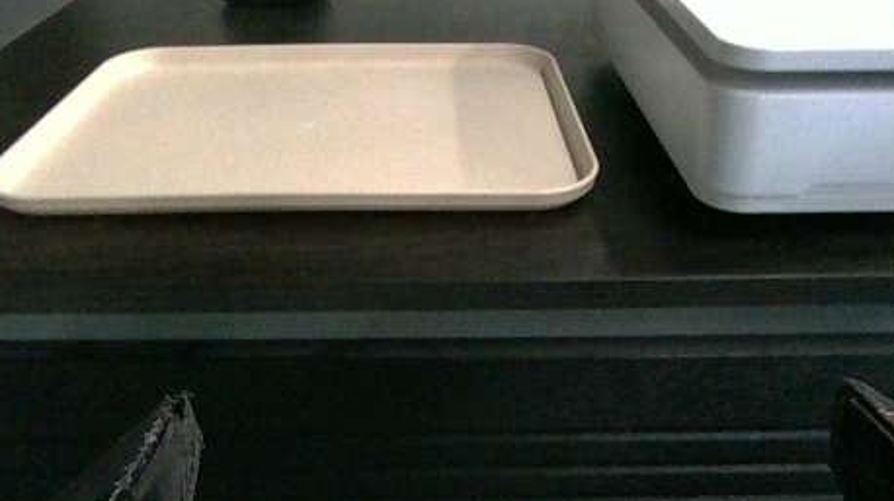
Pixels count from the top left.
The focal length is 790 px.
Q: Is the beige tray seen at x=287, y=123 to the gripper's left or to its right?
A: left
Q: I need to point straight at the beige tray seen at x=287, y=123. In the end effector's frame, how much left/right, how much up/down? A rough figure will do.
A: left by 10 cm, then down by 11 cm
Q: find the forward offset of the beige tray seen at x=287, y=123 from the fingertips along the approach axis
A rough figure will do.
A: approximately 36 cm
